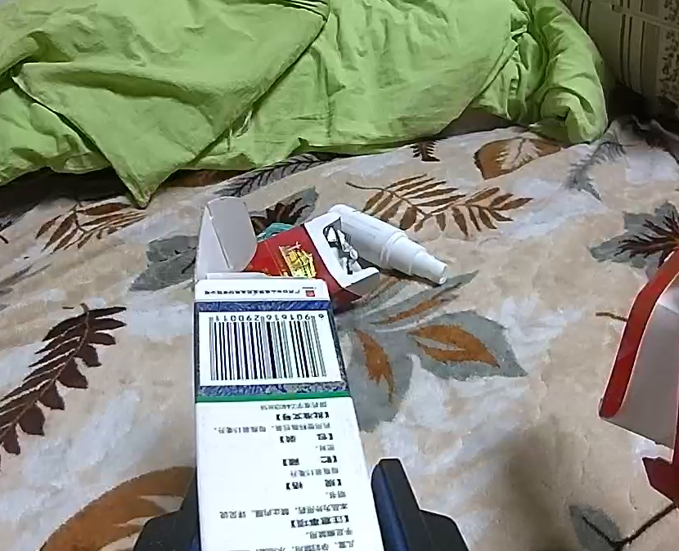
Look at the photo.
Prompt: closer to camera: the spot at (331,441) or the spot at (635,168)?
Response: The spot at (331,441).

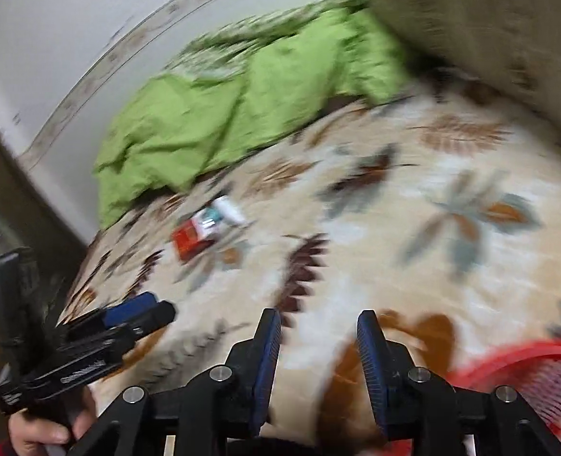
Prompt: closer to camera: the spot at (87,89) or the spot at (192,315)?
Response: The spot at (192,315).

